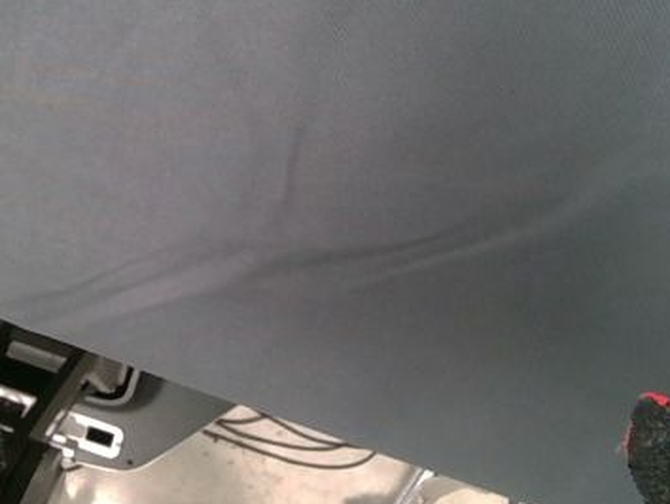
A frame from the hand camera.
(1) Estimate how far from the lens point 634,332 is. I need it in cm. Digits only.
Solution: 23.9
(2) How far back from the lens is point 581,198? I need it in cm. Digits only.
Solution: 21.9
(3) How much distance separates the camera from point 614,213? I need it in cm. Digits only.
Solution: 22.1
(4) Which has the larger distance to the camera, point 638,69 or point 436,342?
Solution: point 436,342
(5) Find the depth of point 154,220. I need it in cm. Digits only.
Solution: 22.3
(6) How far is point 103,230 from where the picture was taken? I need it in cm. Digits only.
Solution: 22.5
